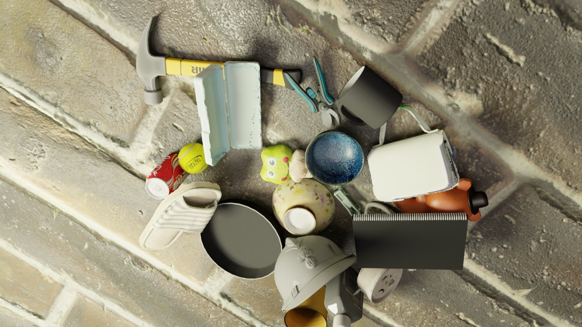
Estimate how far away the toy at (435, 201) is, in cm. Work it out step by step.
Edge pixels: (393, 202), (481, 213)
Real span ≈ 17.2 cm
Span in pixels = sqrt((481 - 393)^2 + (213 - 202)^2) = 89 px
Focal length ≈ 420 px
Distance = focal length * real span / span in pixels = 420 * 17.2 / 89 = 81.2 cm
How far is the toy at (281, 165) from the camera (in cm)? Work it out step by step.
Edge pixels: (260, 174), (311, 175)
Real span ≈ 10.6 cm
Span in pixels = sqrt((311 - 260)^2 + (175 - 174)^2) = 51 px
Distance = focal length * real span / span in pixels = 420 * 10.6 / 51 = 87.3 cm
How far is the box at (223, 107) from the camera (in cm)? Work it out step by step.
Edge pixels: (211, 64), (223, 157)
Real span ≈ 17.7 cm
Span in pixels = sqrt((223 - 211)^2 + (157 - 64)^2) = 94 px
Distance = focal length * real span / span in pixels = 420 * 17.7 / 94 = 79.1 cm
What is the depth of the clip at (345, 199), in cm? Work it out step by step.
Edge pixels: (337, 186), (359, 214)
Real span ≈ 7.7 cm
Span in pixels = sqrt((359 - 337)^2 + (214 - 186)^2) = 36 px
Distance = focal length * real span / span in pixels = 420 * 7.7 / 36 = 89.8 cm
